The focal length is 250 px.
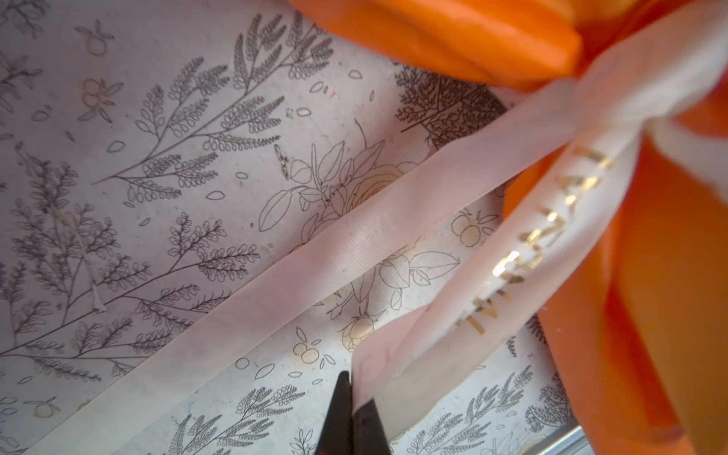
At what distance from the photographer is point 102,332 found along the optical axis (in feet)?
0.359

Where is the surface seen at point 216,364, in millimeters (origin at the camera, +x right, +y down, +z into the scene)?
(-64, 56, 120)

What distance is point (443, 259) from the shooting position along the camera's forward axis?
0.413ft

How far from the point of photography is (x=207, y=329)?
116mm

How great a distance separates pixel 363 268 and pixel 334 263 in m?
0.013

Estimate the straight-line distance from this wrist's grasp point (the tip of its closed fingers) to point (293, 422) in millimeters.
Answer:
65

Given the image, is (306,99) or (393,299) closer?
(306,99)

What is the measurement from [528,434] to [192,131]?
9.72 inches

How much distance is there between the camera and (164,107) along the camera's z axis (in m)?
0.094

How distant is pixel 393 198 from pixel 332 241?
32mm

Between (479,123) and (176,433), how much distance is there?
20.0cm

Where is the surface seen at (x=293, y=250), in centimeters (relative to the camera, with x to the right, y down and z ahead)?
(-2.6, 0.5, 11.4)

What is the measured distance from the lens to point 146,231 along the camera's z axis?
0.337 ft

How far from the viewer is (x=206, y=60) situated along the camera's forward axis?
93 mm

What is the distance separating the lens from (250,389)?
12.6 centimetres

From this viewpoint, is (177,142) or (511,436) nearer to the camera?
(177,142)

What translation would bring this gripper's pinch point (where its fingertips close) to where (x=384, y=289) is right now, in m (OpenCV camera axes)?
(0.016, -0.027, 0.031)

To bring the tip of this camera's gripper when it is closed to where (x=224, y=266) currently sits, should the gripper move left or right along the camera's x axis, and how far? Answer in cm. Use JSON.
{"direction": "left", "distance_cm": 5.5}

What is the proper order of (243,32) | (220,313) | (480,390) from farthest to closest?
(480,390)
(220,313)
(243,32)

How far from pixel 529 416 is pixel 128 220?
240 mm

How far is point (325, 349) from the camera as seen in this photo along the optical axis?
0.417 feet

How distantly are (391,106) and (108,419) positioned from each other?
0.607ft

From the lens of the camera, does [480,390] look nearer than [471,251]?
No

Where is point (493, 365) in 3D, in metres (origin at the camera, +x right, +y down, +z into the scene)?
(0.082, 0.069, 0.147)

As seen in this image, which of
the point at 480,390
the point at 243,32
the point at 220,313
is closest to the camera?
the point at 243,32

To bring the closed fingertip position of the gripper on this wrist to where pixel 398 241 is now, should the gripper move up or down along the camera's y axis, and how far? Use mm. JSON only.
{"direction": "up", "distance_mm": 49}

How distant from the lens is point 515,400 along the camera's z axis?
0.515ft
